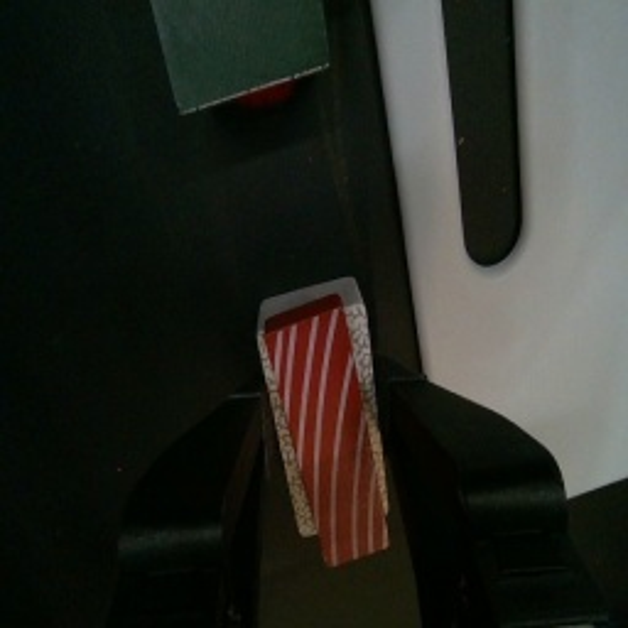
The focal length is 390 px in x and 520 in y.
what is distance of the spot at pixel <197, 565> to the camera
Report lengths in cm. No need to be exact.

Approx. 7 centimeters.

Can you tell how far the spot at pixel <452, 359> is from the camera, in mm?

Approx. 149 millimeters.

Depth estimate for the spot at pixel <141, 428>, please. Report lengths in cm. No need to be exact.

Approx. 15 centimeters.

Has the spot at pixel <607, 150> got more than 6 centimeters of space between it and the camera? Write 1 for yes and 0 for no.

1

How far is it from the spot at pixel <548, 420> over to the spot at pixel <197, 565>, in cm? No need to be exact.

Approx. 15 centimeters.

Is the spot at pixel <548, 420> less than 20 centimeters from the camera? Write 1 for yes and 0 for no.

1

